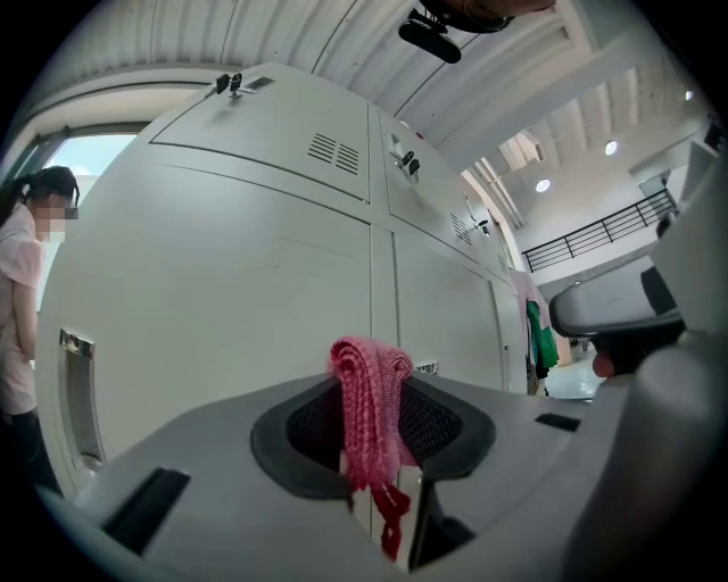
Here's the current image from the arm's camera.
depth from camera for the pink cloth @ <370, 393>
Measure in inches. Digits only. 2.9
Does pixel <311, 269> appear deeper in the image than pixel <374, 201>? No
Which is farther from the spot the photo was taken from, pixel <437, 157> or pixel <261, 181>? pixel <437, 157>
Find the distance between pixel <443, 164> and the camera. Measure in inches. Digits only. 17.9
